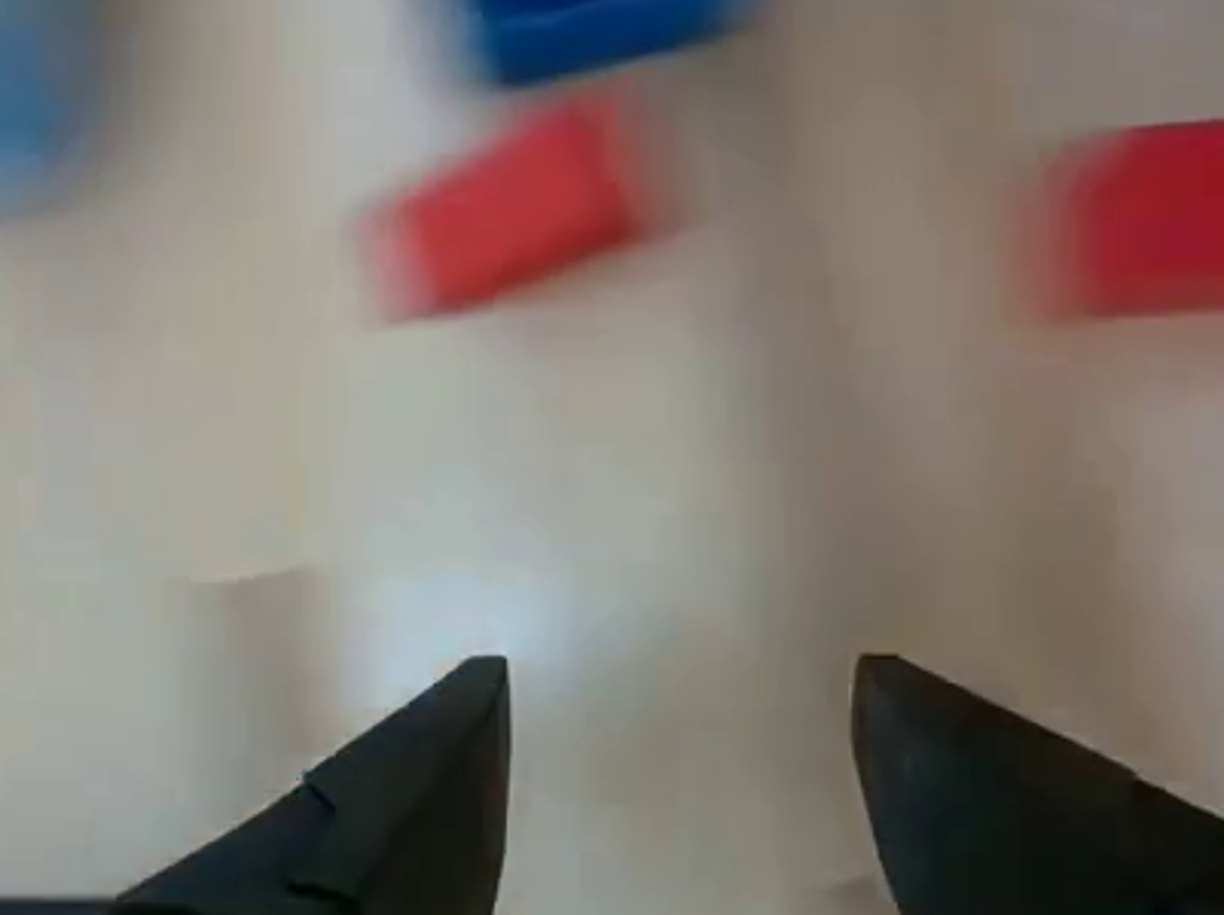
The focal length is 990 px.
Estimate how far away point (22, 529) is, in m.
0.23
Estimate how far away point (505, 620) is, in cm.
21.7
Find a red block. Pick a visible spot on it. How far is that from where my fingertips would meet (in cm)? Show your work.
Where the fingertips would meet: pixel (680, 708), depth ≈ 11.0 cm
Red block: pixel (529, 208), depth ≈ 21.0 cm
Forward = object depth - fingertip depth = 21.0 - 11.0 = 10.0 cm
Right of the fingertips ≈ -2.3 cm
Down from the fingertips ≈ -8.9 cm
Total distance = √(forward² + right² + down²) = √(10.0² + (-2.3)² + (-8.9)²) = 13.6 cm
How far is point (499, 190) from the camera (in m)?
0.21
